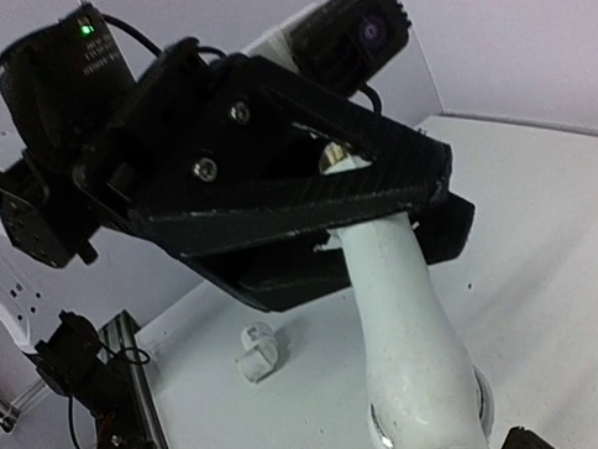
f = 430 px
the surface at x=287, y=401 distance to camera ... 40.8 cm
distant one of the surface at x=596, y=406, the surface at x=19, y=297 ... The surface at x=19, y=297
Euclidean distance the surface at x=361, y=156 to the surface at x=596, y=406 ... 29.5 cm
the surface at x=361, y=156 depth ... 10.7 cm
